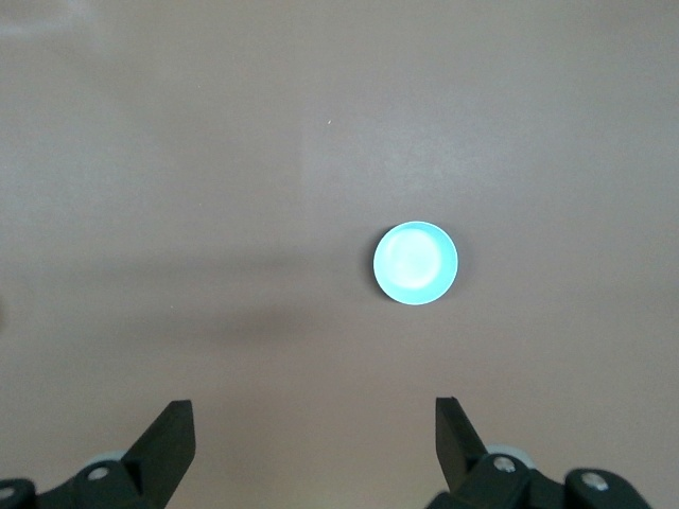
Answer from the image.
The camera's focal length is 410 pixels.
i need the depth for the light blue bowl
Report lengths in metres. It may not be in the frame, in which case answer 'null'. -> 0.624 meters
